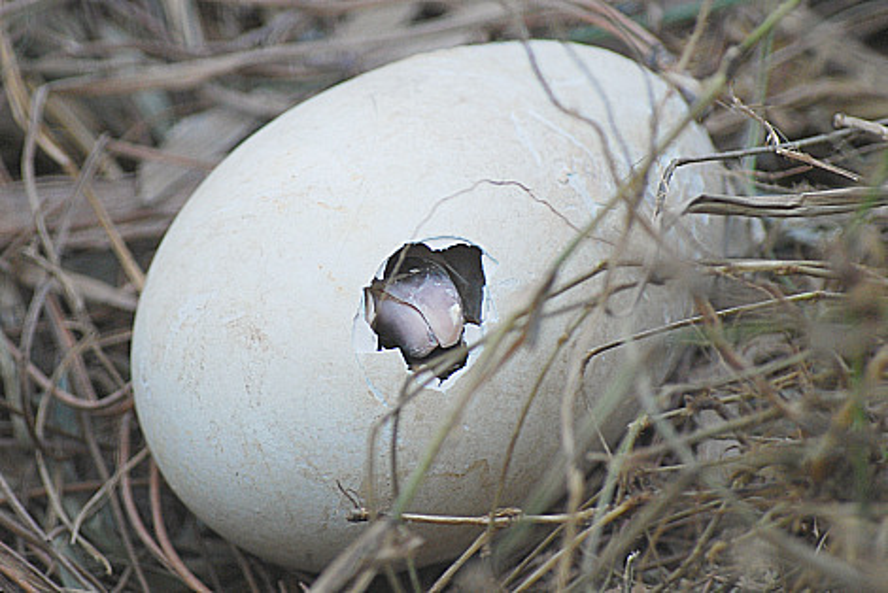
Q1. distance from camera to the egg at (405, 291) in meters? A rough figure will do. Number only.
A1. 0.22

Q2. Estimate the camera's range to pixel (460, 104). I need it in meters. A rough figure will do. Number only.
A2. 0.22

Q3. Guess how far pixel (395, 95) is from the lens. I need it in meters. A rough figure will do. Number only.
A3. 0.23

